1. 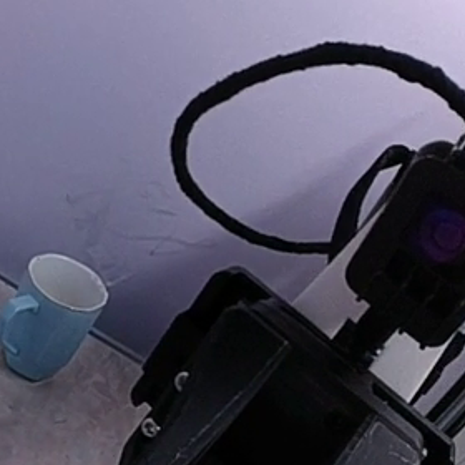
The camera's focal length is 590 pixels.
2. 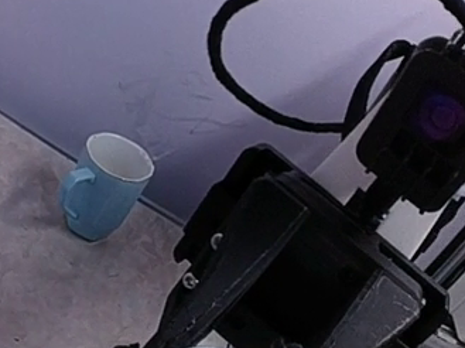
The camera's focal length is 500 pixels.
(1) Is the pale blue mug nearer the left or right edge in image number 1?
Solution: Left
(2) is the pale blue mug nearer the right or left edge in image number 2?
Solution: Left
